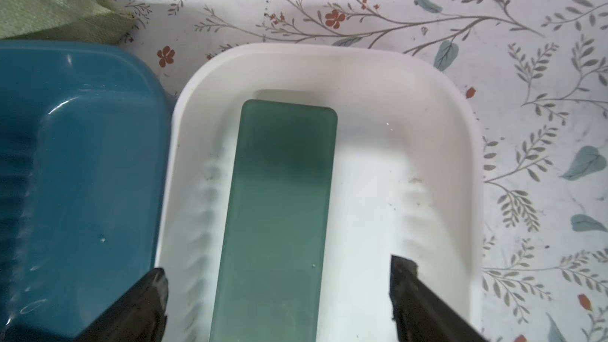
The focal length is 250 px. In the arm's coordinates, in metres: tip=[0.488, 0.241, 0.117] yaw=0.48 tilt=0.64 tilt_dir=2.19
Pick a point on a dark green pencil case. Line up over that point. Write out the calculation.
Dark green pencil case: pixel (272, 225)
Spot straight below the gripper: (291, 243)
Error right in the image ≈ -0.012 m
Error up in the image ≈ 0.011 m
Image right, in the arm's axes = (cos(yaw), sin(yaw)) = (cos(0.48), sin(0.48)) = (0.887, 0.462)
Image up, in the arm's axes = (-sin(yaw), cos(yaw)) = (-0.462, 0.887)
Move = error right × image right + error up × image up = -0.012 × (0.887, 0.462) + 0.011 × (-0.462, 0.887) = (-0.016, 0.004) m
Target = tip + move = (0.488, 0.241) + (-0.016, 0.004) = (0.472, 0.245) m
Distance to move = √((-0.016)² + 0.004²) = 0.016 m
Lined up before moving (within 0.02 m)? 0.016 < 0.02, so yes
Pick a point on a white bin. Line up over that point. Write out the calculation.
White bin: pixel (438, 155)
Spot straight below the gripper: (291, 243)
Error right in the image ≈ 0.091 m
Error up in the image ≈ 0.053 m
Image right, in the arm's axes = (cos(yaw), sin(yaw)) = (cos(0.48), sin(0.48)) = (0.887, 0.462)
Image up, in the arm's axes = (-sin(yaw), cos(yaw)) = (-0.462, 0.887)
Move = error right × image right + error up × image up = 0.091 × (0.887, 0.462) + 0.053 × (-0.462, 0.887) = (0.056, 0.089) m
Target = tip + move = (0.488, 0.241) + (0.056, 0.089) = (0.544, 0.330) m
Distance to move = √(0.056² + 0.089²) = 0.105 m
Lined up before moving (within 0.02 m)? 0.105 ≥ 0.02, so no
